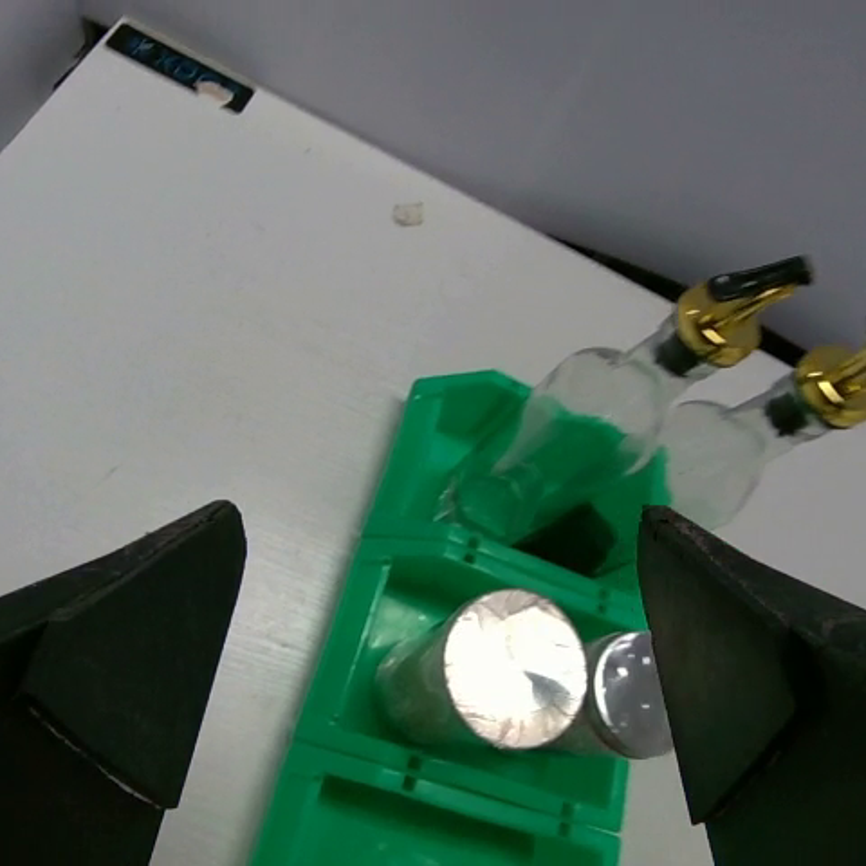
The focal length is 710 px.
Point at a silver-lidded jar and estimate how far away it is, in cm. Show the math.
Location: (495, 677)
Endpoints: (481, 598), (481, 742)
Apparent span = 742 - 598 = 144 px
Real span ≈ 5.9 cm
Distance from the camera = focal length · real span / apparent span = 710 · 5.9 / 144 = 29.1 cm
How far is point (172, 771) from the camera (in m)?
0.114
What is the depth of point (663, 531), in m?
0.130
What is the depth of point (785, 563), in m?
0.590
